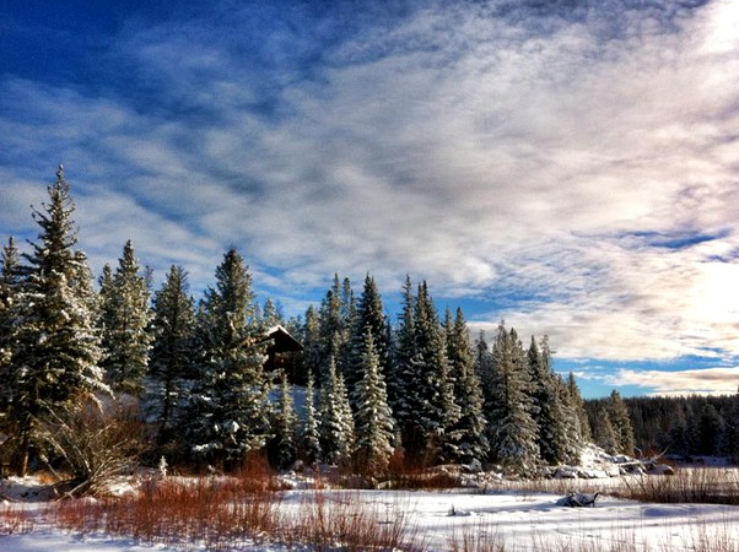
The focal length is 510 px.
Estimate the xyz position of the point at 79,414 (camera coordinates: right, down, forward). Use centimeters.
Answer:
(-1235, 590, 2231)

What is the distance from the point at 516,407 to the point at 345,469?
72.6 feet

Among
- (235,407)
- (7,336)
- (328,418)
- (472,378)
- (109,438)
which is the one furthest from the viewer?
(472,378)

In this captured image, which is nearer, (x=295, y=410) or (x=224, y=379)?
(x=224, y=379)

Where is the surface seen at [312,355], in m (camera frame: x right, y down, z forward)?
(-6.84, 9.59, 62.32)

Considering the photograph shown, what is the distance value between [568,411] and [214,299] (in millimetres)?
40828

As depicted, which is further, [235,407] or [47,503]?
[235,407]

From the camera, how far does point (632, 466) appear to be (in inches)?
2046

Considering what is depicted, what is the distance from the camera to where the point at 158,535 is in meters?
10.8

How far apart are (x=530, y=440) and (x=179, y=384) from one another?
1093 inches

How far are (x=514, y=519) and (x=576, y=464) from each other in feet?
135

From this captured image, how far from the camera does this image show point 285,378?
36917 mm

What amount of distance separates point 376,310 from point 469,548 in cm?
3909

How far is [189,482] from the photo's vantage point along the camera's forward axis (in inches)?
650

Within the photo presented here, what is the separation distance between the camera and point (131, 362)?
39.0m

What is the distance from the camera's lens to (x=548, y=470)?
39.4 m

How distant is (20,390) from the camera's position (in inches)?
913

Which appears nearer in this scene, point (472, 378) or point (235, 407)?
point (235, 407)

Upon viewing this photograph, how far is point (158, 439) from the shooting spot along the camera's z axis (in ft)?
107

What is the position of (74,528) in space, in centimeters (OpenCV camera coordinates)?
(-639, 547, 1139)

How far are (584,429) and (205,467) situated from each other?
61615 millimetres

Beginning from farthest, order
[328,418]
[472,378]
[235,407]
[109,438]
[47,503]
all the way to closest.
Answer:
[472,378] → [328,418] → [235,407] → [109,438] → [47,503]

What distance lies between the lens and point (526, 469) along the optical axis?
3939 cm
